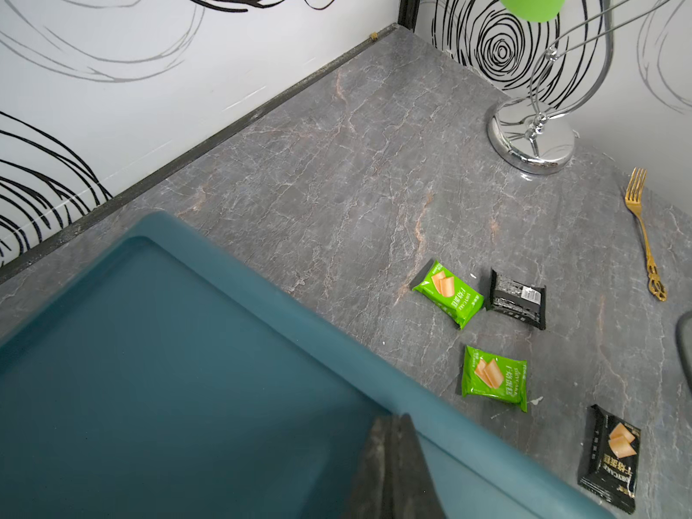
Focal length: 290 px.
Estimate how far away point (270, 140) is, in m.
0.424
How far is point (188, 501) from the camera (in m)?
0.089
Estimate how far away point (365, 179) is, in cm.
41.9
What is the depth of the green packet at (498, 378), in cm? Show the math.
Real size: about 7.1 cm
Opposite edges: (463, 370), (526, 386)
Size in the image = sqrt((526 - 463)^2 + (386 - 370)^2) = 65 px
Depth = focal length * real size / size in the image = 290 * 7.1 / 65 = 31.7 cm
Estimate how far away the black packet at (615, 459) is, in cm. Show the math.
Real size: about 4.8 cm
Opposite edges: (590, 455), (637, 463)
Size in the image = sqrt((637 - 590)^2 + (463 - 455)^2) = 48 px
Depth = focal length * real size / size in the image = 290 * 4.8 / 48 = 29.0 cm
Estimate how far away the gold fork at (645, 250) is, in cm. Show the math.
Real size: about 19.6 cm
Opposite edges: (633, 171), (653, 294)
Size in the image = sqrt((653 - 633)^2 + (294 - 171)^2) = 125 px
Depth = focal length * real size / size in the image = 290 * 19.6 / 125 = 45.5 cm
